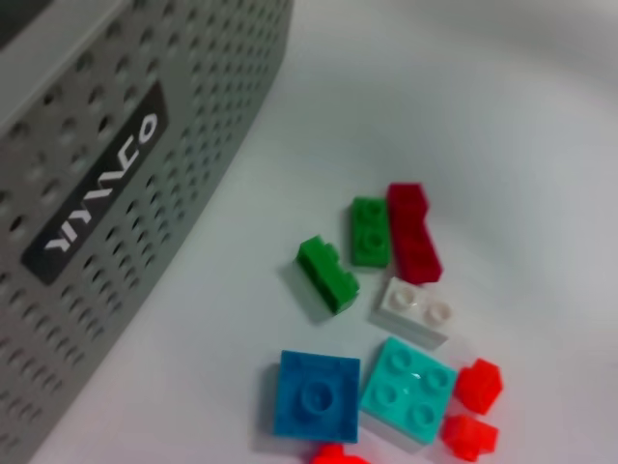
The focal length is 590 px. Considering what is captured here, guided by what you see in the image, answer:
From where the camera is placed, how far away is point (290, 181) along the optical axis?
270mm

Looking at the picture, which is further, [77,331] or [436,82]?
[436,82]

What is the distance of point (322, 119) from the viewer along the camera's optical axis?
0.287m

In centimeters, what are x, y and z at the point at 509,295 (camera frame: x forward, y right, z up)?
(26.0, 9.1, -2.6)

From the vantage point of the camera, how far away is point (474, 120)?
11.83 inches

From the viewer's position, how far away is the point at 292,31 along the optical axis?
1.014 ft

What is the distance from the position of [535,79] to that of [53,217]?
0.888 ft

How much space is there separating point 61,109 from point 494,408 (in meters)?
0.197

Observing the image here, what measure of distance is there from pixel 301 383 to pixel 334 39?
0.183m

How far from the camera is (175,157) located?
183mm

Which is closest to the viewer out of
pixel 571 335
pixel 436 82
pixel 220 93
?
pixel 220 93

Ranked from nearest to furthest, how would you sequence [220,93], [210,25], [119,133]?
[119,133]
[210,25]
[220,93]

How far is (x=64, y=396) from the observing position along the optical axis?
0.193 metres

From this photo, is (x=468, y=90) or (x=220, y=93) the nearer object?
(x=220, y=93)

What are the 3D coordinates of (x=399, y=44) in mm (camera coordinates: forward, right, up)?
(316, 51, 102)

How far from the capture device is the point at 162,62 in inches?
5.84

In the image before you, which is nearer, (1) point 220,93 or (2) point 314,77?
(1) point 220,93

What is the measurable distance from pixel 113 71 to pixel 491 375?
0.582 feet

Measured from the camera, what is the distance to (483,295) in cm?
25.8

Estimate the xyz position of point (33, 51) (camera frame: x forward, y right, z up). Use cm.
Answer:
(9.8, -4.4, 3.0)

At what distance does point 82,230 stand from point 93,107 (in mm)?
35

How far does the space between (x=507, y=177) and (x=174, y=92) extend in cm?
18.4

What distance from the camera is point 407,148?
0.941 ft
